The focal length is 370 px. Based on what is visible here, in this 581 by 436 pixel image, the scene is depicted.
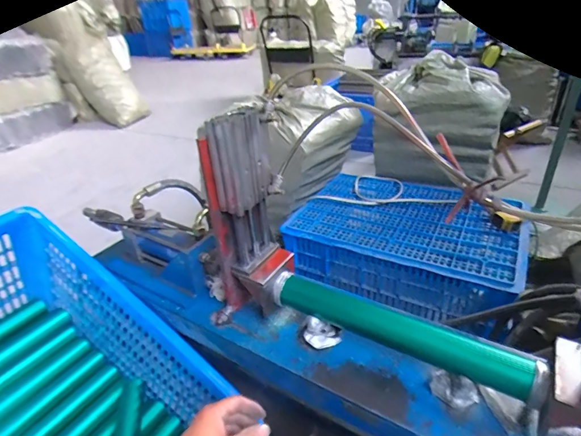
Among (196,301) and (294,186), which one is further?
(294,186)

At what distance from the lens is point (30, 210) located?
2.442 ft

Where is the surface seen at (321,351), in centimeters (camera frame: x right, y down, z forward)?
(4.7, 20.4, 57.3)

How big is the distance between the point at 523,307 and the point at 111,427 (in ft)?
3.01

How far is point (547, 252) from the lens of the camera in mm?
1201

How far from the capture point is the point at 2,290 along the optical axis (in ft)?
2.81

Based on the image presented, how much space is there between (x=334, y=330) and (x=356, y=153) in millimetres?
1987

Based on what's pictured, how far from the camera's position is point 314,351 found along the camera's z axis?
0.57 meters

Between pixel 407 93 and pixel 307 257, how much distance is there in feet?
1.84

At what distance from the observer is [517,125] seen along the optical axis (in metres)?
1.88

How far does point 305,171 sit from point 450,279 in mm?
465

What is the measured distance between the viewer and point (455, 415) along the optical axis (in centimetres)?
47.9

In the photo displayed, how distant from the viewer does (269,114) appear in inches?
19.88

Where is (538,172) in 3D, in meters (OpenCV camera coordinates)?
(1.342, -0.248, 2.030)

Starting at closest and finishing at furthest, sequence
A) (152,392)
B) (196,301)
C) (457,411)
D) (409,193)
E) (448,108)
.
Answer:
(457,411) < (196,301) < (152,392) < (448,108) < (409,193)

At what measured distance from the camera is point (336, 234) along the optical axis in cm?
105.6

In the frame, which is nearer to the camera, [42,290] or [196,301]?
[196,301]

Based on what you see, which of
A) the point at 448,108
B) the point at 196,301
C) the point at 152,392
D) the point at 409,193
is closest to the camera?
the point at 196,301

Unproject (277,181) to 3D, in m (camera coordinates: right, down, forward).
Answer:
(-0.019, -0.054, 0.559)

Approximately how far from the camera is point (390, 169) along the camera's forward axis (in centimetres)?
125.0

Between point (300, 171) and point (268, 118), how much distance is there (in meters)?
0.52

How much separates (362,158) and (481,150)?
1322 mm

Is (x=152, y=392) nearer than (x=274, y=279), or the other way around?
(x=274, y=279)
